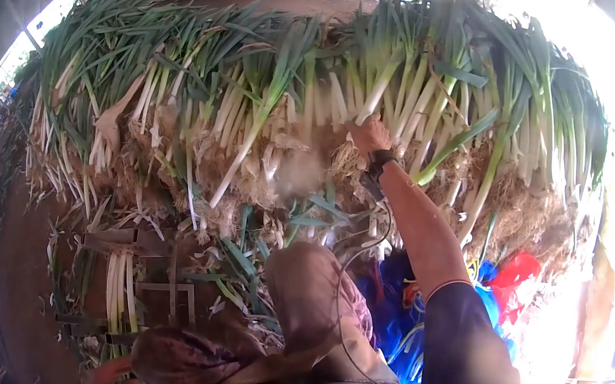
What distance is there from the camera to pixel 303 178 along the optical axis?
658 mm

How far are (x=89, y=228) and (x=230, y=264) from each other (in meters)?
0.879

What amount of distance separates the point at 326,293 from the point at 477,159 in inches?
19.56

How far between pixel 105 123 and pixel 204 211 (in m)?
0.519

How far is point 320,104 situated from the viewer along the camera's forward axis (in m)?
0.674

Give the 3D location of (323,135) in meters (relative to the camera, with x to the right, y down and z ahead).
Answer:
(0.043, -0.150, 0.633)

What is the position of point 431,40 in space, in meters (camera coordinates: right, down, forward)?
(0.379, -0.467, 0.560)

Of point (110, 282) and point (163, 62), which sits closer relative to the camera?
point (110, 282)

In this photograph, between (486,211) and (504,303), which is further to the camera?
(504,303)

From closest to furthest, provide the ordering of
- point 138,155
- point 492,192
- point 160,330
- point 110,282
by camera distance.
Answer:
point 160,330 → point 492,192 → point 110,282 → point 138,155

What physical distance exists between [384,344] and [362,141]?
1.901 feet

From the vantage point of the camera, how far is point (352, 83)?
26.20 inches

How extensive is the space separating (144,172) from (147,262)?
36.8cm

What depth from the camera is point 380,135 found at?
478mm

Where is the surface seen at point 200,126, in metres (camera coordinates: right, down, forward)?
(-0.330, -0.203, 0.677)

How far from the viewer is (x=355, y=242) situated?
80.2 cm

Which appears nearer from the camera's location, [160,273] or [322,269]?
[322,269]

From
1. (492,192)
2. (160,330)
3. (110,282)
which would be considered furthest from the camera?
(110,282)

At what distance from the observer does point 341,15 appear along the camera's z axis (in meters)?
1.501

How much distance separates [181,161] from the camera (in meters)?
0.700

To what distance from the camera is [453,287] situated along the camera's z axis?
0.228 meters

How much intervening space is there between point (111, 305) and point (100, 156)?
0.624 meters

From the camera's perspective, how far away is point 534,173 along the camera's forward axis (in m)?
0.436
